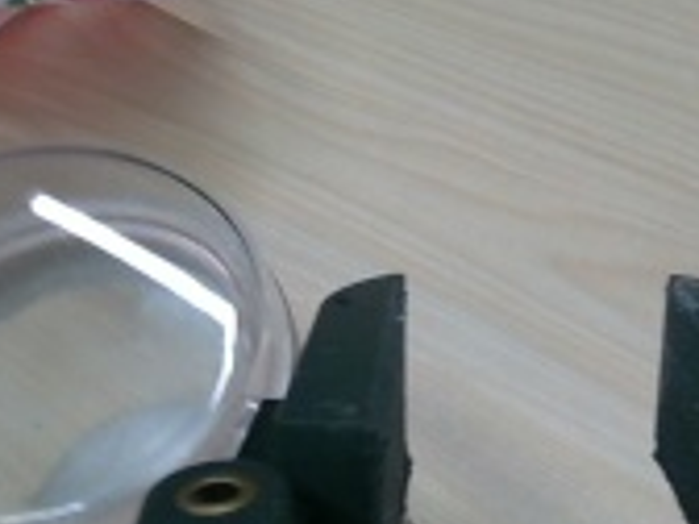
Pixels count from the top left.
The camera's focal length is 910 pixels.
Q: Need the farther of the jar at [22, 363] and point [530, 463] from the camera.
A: That's the jar at [22, 363].
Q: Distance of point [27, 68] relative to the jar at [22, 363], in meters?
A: Around 0.140 meters.
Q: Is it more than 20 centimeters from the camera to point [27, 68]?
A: Yes.
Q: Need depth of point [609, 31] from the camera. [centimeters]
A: About 35.0 centimeters from the camera.
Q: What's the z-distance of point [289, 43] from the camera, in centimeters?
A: Maybe 36.1 centimeters.
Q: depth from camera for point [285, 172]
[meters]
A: It's about 0.317 meters away.
